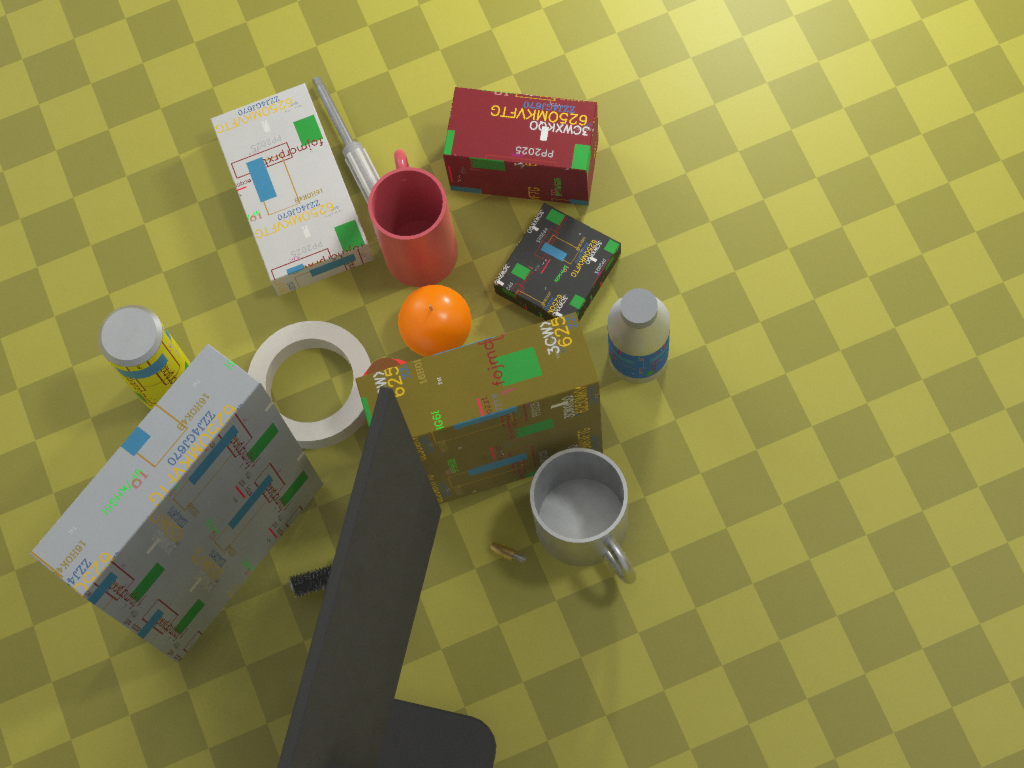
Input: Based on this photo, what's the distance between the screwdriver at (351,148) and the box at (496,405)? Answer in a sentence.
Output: Measured point to point, the screwdriver at (351,148) and the box at (496,405) are 0.38 meters apart.
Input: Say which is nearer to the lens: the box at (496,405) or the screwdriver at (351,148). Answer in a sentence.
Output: Of the box at (496,405) and the screwdriver at (351,148), the lower depth value goes to the box.
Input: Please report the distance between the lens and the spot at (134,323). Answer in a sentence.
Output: The spot at (134,323) appears at a camera distance of 1.46 meters.
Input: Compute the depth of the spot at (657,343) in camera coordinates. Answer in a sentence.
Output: The distance between the lens and the spot at (657,343) is 1.47 meters.
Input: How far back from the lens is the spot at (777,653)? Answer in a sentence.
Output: Looking through the camera, the spot at (777,653) is about 1.48 meters away.
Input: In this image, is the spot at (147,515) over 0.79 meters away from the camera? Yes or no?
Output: yes
